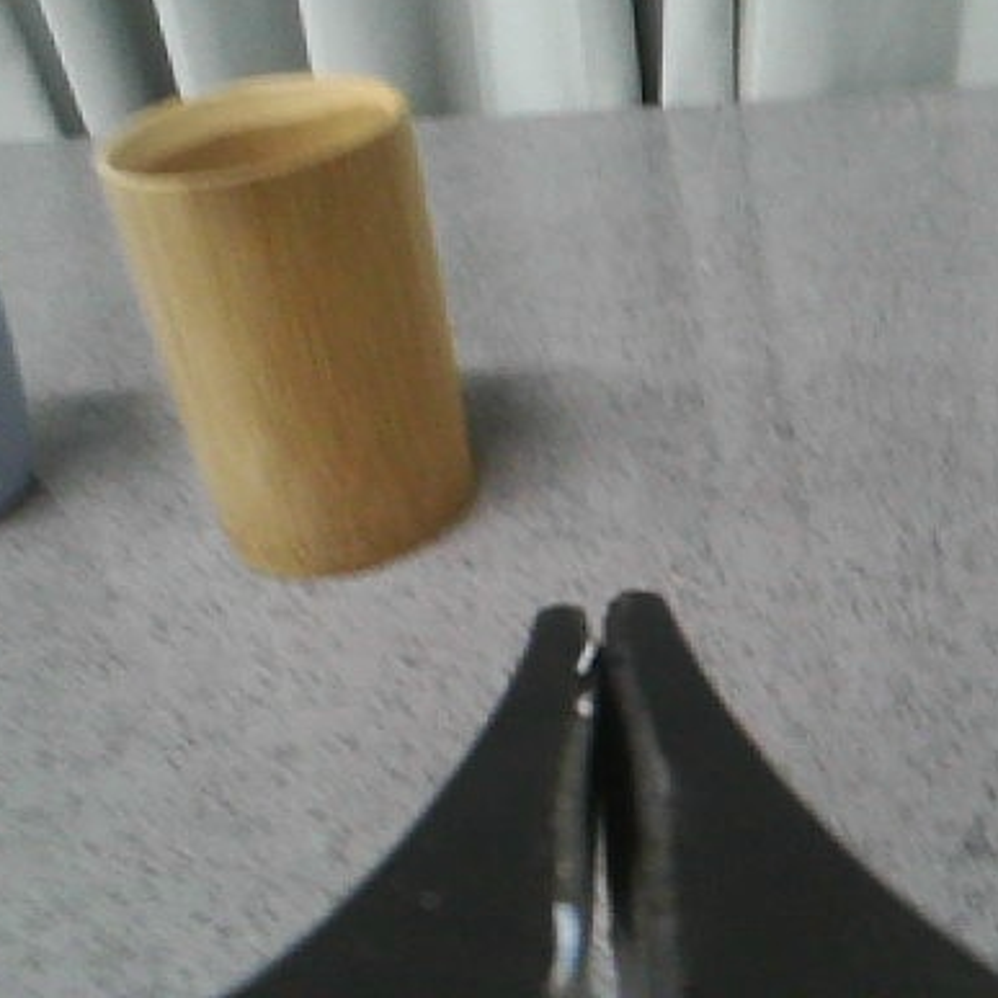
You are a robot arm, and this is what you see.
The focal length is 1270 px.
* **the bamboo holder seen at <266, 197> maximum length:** 14.3cm.
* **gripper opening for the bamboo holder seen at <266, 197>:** 7.5cm.
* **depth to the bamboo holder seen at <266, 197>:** 30.7cm.
